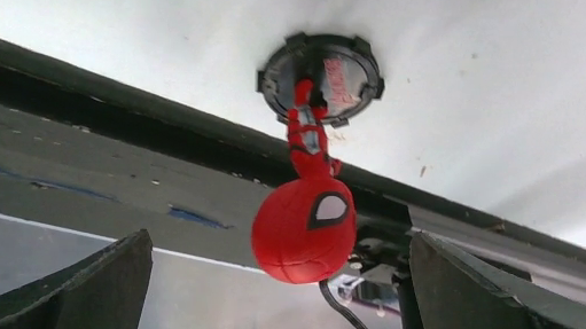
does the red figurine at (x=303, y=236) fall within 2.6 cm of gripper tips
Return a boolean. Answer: True
